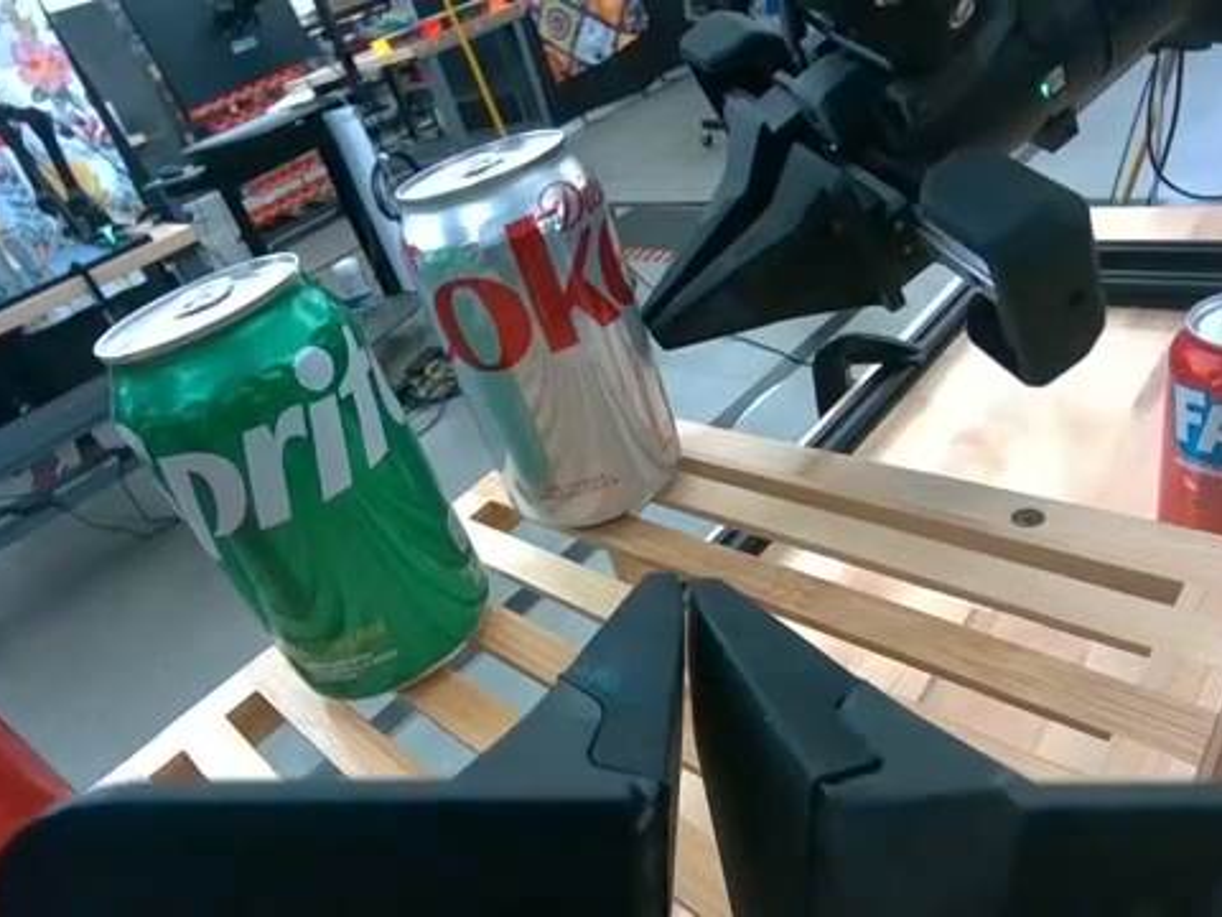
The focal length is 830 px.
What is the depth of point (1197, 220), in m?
0.657
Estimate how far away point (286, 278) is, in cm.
20.3
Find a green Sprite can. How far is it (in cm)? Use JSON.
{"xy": [258, 411], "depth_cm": 19.4}
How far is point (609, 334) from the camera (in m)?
0.261
